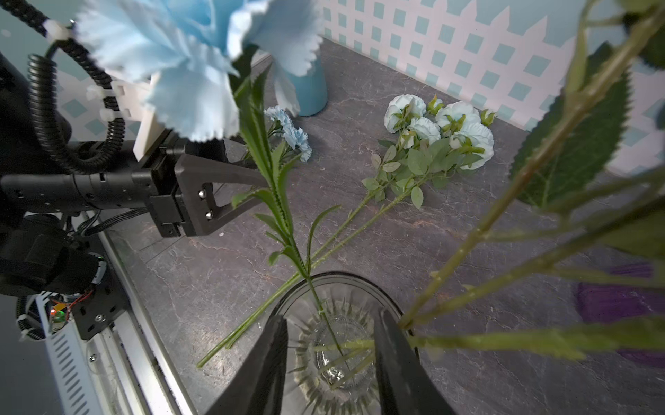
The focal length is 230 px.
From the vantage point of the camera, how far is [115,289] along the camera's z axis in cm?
38.3

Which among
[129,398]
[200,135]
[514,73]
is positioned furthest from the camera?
[514,73]

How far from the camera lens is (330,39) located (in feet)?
2.409

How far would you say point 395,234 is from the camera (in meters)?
0.399

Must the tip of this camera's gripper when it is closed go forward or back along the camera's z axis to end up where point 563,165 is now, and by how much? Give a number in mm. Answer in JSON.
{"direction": "back", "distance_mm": 19}

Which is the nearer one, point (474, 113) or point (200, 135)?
point (200, 135)

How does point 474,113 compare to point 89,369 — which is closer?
point 89,369

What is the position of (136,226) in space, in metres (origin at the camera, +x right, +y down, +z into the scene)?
(-0.366, 0.046, 0.447)

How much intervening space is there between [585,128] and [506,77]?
55.3 cm

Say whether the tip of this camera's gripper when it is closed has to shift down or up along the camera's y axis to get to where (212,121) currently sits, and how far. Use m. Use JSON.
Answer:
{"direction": "up", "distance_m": 0.073}

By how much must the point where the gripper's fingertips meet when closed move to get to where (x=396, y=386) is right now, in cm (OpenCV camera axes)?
(1.9, -0.1, -2.9)

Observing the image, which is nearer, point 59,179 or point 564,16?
point 59,179

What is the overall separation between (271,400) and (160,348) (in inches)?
14.96

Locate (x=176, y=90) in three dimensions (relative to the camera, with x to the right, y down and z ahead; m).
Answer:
(-0.042, -0.029, 0.065)

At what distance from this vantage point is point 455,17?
481mm

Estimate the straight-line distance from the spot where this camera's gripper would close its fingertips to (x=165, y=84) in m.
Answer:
0.097

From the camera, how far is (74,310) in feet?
1.212

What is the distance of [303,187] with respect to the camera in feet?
1.505

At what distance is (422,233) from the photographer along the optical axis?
0.396 metres

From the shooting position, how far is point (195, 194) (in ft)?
0.596

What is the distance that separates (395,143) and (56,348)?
2.159 ft

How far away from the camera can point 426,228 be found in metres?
0.400

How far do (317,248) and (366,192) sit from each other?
0.137 metres

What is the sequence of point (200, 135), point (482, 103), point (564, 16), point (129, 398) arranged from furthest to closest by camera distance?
point (482, 103) → point (564, 16) → point (129, 398) → point (200, 135)

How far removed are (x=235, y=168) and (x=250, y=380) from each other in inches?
6.19

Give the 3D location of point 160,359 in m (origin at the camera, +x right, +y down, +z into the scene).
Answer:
(-0.243, 0.215, 0.338)

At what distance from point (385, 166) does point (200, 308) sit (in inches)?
14.69
